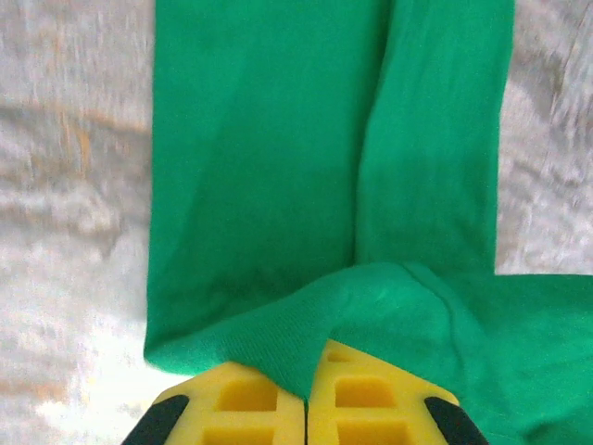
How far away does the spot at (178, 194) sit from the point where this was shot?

7.2 inches

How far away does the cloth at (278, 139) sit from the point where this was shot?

7.8 inches

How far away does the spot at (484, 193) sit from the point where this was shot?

10.1 inches

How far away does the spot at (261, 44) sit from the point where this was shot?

7.4 inches

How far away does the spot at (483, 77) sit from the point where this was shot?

9.7 inches

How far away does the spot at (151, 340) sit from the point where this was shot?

7.1 inches

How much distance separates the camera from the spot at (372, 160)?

8.6 inches

